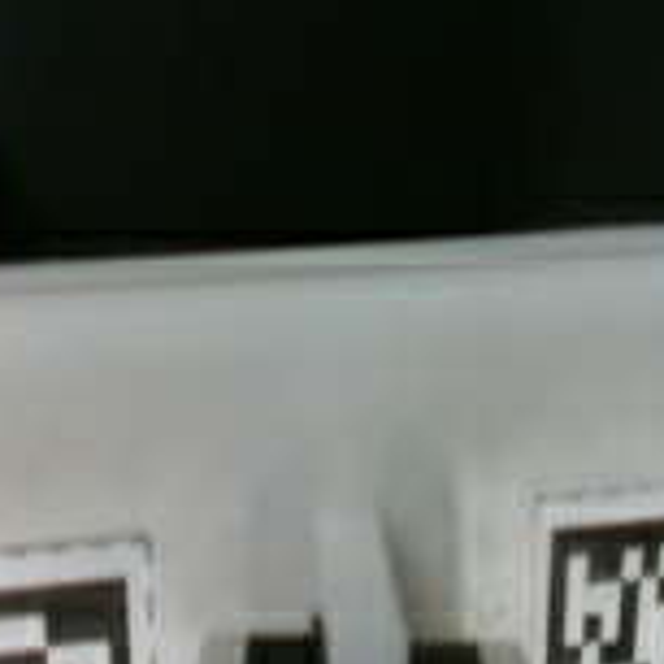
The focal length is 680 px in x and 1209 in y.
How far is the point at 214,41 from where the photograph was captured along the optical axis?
133mm

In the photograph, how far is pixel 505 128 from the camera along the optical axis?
14.4 cm

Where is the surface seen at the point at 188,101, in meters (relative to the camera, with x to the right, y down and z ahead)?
(-0.028, -0.025, 0.133)

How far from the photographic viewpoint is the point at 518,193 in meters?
0.146

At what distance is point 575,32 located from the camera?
14.3cm

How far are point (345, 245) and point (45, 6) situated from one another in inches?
2.49

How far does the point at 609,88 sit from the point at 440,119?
3.6 centimetres

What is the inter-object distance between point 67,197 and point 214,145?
29mm

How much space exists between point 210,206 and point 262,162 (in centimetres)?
1.2

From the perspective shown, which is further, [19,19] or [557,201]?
[557,201]

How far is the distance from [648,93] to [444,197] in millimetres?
45

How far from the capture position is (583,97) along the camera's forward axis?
0.145 m

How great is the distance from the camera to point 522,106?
144mm

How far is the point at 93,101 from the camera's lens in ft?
0.429

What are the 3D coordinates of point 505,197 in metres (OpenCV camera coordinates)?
(0.037, -0.016, 0.146)

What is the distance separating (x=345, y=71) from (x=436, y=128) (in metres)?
0.020

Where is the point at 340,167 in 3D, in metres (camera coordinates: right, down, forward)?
(0.002, -0.019, 0.140)

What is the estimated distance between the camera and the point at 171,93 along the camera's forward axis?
0.435ft

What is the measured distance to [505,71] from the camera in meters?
0.142
